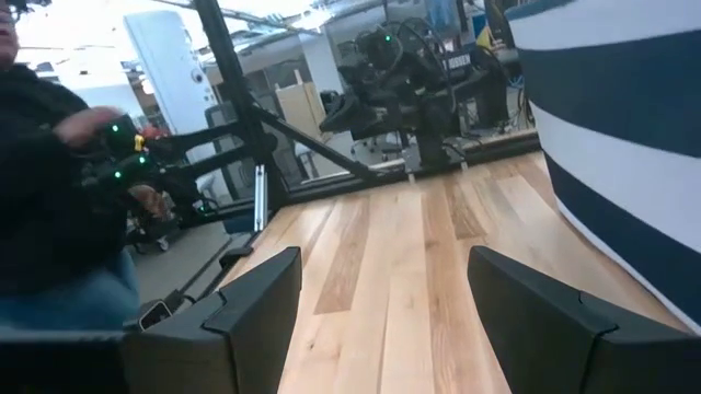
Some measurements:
Q: From the camera, how far is the spot at (578, 93)? (in centimetres)
A: 27.1 cm
Q: Which one is farther, camera-wise: the spot at (352, 368) or the spot at (329, 288)?
A: the spot at (329, 288)
Q: What's the depth of the spot at (544, 264) in this frame? (in centimetres)
A: 37.9 cm
